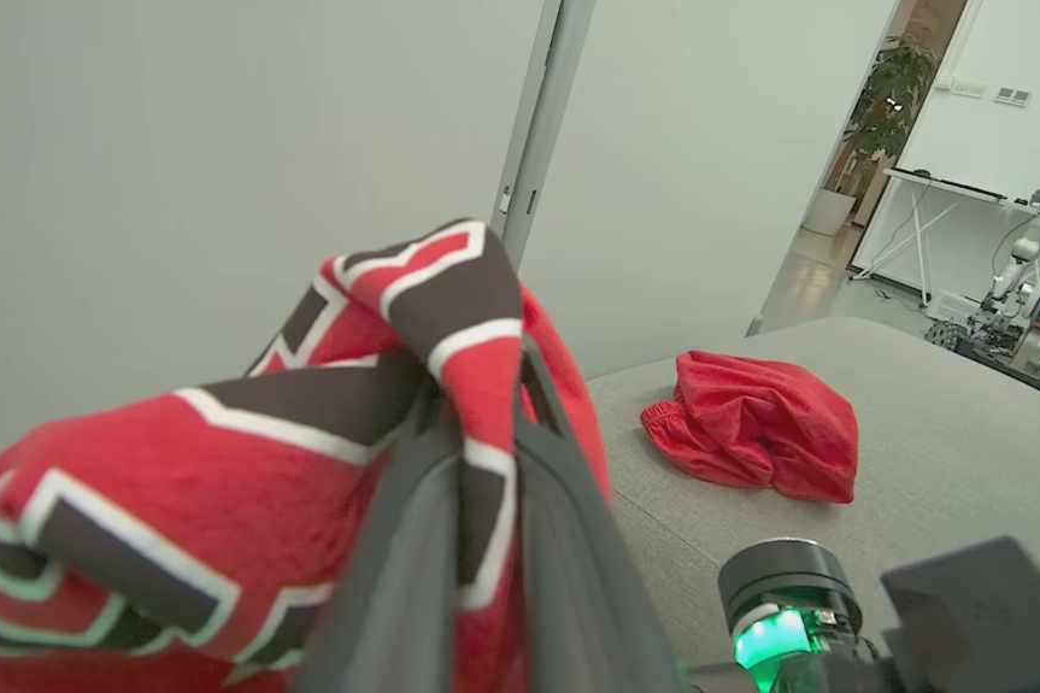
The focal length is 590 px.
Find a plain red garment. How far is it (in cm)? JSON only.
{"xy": [754, 428], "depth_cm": 49.6}
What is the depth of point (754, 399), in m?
0.483
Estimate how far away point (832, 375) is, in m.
0.759
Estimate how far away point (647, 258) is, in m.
1.050
